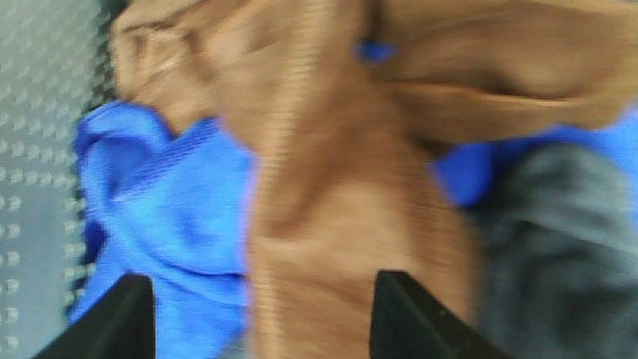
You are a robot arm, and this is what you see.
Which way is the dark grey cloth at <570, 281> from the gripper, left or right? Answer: Right.
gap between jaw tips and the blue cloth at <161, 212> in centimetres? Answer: 13 centimeters.
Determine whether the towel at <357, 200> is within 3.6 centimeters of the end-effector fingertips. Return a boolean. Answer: False
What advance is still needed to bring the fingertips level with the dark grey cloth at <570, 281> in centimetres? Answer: 9 centimeters.
